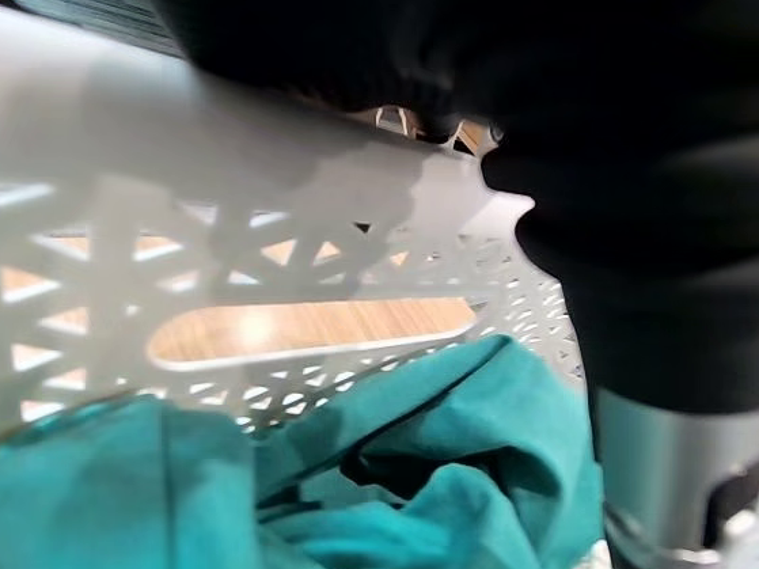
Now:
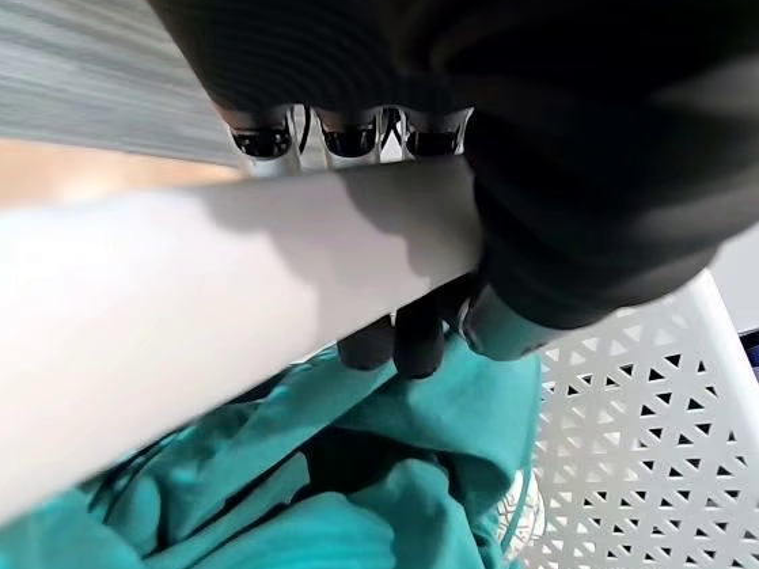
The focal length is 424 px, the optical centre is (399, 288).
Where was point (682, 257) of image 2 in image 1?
on the gripper
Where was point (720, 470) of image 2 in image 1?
out of view
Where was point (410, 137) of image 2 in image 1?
on the gripper
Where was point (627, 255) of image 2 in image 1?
on the gripper
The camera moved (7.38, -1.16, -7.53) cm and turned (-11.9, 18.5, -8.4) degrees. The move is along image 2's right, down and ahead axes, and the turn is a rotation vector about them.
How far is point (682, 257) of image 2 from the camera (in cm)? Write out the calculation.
Match in image 1: it moves with the camera, so can't triangulate
Depth by eye ≈ 6.7 cm
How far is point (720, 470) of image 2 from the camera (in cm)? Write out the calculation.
Match in image 1: out of view, so can't triangulate
Depth by eye ≈ 18.6 cm
